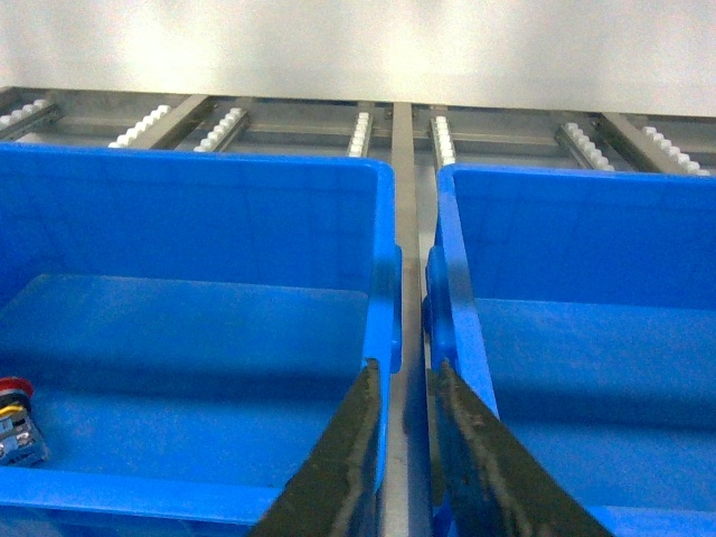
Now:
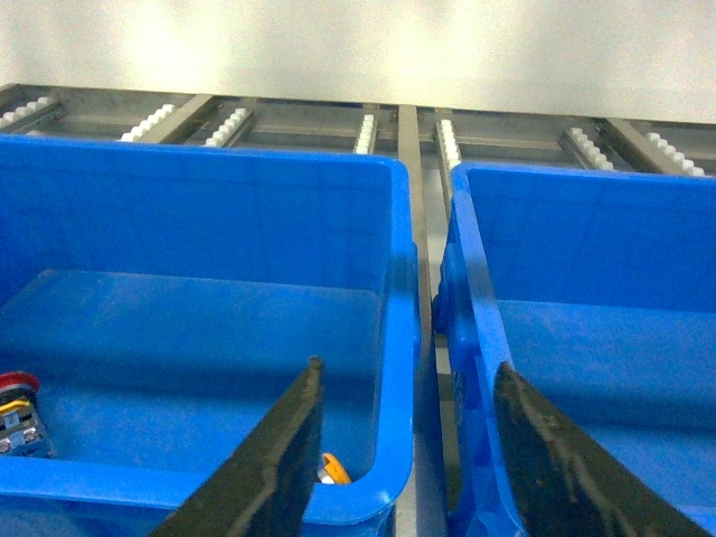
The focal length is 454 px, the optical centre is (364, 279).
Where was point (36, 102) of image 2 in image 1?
[32, 105]
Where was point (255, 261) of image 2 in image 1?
[247, 263]
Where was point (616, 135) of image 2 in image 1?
[612, 130]
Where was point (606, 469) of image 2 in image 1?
on the gripper
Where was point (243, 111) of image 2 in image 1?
[238, 111]
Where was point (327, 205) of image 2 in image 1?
[315, 207]
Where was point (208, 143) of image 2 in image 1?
[202, 144]
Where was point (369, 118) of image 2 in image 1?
[364, 116]
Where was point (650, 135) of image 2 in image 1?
[646, 129]
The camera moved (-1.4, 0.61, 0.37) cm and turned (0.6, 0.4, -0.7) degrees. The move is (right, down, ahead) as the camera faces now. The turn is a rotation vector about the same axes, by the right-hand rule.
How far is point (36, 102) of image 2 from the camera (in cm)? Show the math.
Same point in image 1: (32, 105)
Lens distortion: small
With the camera's turn undone = (32, 105) rotated by (-0.6, -0.4, 0.7) degrees = (31, 105)
Parallax in x = 31 − 36 = -5 px, too small to triangulate
Depth ≈ 101.2 cm
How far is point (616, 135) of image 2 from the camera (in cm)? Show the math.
Same point in image 1: (612, 130)
Lens distortion: small
With the camera's turn undone = (612, 130) rotated by (-0.6, -0.4, 0.7) degrees = (609, 139)
Parallax in x = 609 − 616 = -7 px, too small to triangulate
Depth ≈ 93.5 cm
